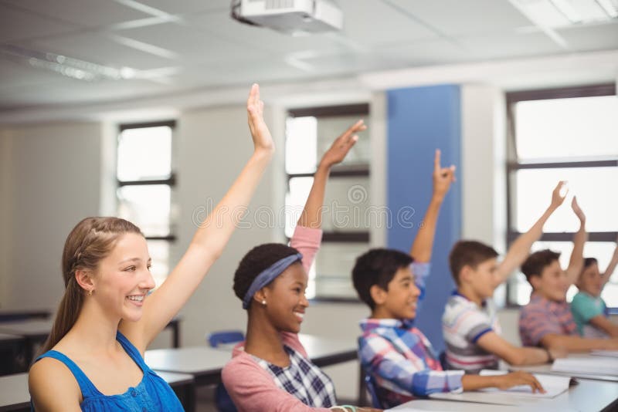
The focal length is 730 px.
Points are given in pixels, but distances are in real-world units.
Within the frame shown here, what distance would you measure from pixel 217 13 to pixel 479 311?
233 cm

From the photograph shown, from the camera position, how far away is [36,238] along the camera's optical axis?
779cm

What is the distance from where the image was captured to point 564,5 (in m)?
4.02

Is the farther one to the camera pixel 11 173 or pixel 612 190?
pixel 11 173

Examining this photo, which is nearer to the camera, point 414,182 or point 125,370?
point 125,370

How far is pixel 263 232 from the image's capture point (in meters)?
6.50

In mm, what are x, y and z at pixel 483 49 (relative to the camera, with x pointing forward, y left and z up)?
(5141, -1237, 1106)

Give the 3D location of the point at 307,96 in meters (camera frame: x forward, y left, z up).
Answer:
(6.23, 0.02, 0.94)

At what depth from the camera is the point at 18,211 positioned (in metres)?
7.96

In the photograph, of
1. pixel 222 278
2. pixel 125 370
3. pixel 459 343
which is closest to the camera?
pixel 125 370

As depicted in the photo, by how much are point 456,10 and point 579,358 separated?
82.3 inches

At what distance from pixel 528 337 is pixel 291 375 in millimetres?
1877

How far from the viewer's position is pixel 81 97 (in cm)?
698

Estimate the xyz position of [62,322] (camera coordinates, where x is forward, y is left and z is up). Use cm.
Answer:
(154, 52, -25)

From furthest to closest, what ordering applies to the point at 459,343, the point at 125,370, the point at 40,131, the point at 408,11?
1. the point at 40,131
2. the point at 408,11
3. the point at 459,343
4. the point at 125,370

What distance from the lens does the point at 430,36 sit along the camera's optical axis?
15.8 feet

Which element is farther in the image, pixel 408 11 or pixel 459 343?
pixel 408 11

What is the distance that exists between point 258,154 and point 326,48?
3490mm

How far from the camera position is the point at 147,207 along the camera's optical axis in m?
7.39

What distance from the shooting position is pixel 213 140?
6770 mm

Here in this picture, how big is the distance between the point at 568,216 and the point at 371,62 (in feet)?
6.30

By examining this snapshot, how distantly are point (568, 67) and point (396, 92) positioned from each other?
1.31 meters

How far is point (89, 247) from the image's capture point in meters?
1.52
